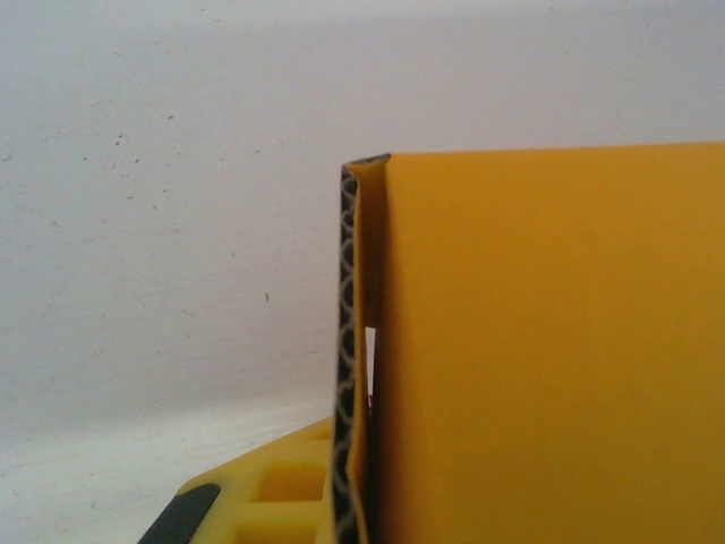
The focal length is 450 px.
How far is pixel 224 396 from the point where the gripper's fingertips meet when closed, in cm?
6.0

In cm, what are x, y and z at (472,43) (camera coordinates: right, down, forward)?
(4.1, -8.3, 16.0)

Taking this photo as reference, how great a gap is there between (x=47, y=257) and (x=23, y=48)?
0.066 m

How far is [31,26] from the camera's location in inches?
5.41

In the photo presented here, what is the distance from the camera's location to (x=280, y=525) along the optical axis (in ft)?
0.191

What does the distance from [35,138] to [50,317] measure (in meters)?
0.055

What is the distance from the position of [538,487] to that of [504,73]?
0.149 m

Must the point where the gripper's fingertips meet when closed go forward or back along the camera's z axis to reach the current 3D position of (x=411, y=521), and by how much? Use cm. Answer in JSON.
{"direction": "back", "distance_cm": 3.7}

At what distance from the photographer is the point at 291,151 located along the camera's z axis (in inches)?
5.74

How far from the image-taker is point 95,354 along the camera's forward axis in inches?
5.13

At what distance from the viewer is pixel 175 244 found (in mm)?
137

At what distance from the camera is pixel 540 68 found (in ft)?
0.536

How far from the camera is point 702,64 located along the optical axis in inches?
6.86

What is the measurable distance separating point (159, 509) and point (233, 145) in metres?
0.113

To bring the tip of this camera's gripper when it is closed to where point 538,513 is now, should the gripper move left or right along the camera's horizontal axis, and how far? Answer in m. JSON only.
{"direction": "right", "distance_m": 0.020}

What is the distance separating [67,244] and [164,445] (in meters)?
0.067

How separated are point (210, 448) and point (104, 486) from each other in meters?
0.031

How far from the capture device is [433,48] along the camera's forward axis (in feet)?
0.517

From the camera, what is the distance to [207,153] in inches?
5.58

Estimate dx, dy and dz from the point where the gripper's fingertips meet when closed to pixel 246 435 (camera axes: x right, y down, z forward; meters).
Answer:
(-0.036, 0.015, 0.041)

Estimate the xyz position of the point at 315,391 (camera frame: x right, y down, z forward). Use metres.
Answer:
(-0.014, 0.037, 0.139)

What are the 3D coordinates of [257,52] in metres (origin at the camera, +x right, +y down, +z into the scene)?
(-0.034, -0.073, 0.148)
